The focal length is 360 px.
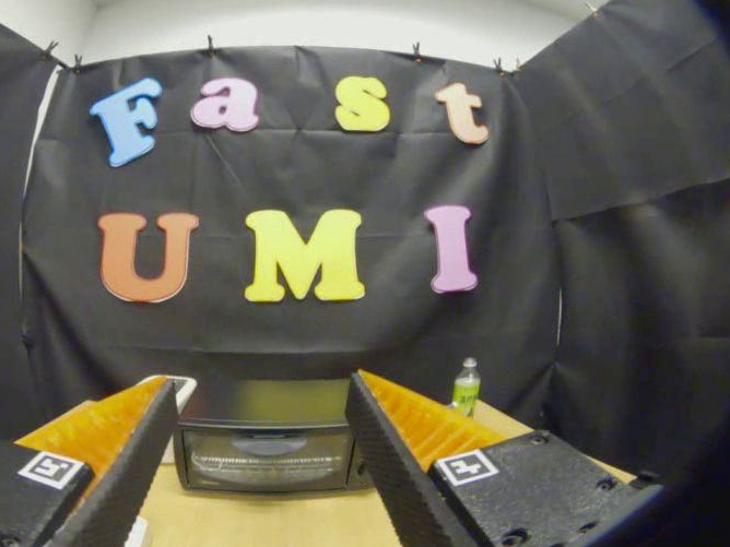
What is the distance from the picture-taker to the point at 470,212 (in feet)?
3.990

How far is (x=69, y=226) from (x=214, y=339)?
656mm

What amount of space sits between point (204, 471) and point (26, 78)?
1.607 meters

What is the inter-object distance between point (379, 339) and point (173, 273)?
66.8cm

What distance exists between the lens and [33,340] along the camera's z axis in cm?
77.8

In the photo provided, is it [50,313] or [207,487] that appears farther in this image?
[50,313]

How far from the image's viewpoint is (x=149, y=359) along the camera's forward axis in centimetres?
89.7

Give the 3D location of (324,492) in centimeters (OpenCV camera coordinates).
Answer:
(-3.6, 43.6, 50.8)

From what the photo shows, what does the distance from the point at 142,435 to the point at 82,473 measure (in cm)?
3.7

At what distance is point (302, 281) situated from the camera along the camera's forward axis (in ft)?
3.517

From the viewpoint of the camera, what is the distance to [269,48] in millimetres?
1164

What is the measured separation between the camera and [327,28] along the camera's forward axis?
1.425 m

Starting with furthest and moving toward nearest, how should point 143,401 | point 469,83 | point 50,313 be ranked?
point 469,83
point 50,313
point 143,401

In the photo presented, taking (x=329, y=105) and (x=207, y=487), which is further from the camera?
(x=329, y=105)

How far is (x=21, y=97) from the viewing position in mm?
684

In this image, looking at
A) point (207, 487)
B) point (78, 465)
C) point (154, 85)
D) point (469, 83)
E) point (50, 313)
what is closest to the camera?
point (78, 465)

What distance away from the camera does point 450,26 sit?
154.9cm

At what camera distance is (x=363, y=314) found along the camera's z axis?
109.0 centimetres

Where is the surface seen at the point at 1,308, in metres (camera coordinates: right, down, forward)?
(-1.110, 0.162, 0.682)

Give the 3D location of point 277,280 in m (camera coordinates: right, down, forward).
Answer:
(-0.262, 0.024, 1.054)

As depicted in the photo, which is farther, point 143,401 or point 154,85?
point 154,85

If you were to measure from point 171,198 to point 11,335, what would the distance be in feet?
2.589

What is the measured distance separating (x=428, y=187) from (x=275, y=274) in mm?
629
